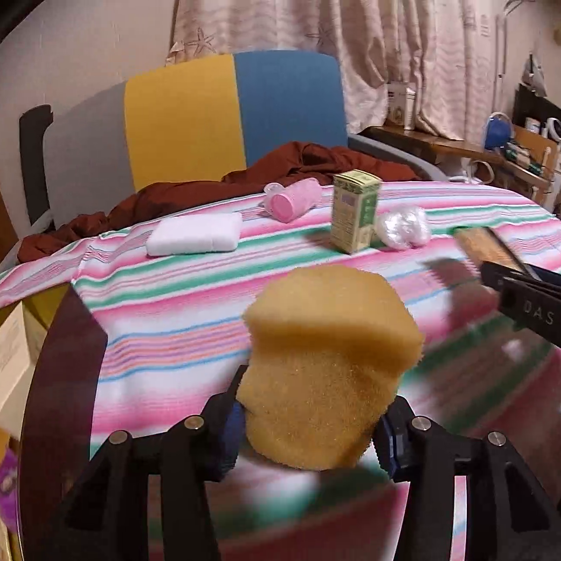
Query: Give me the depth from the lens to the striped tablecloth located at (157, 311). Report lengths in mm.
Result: Roughly 183 millimeters.
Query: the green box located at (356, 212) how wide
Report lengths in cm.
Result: Roughly 3.9 centimeters.
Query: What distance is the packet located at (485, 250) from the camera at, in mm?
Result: Roughly 176 millimeters.
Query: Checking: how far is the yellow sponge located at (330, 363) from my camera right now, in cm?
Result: Roughly 8.5 centimeters.
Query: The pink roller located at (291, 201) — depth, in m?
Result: Roughly 0.273 meters.
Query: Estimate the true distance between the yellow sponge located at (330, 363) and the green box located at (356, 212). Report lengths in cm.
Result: Roughly 16.2 centimeters.
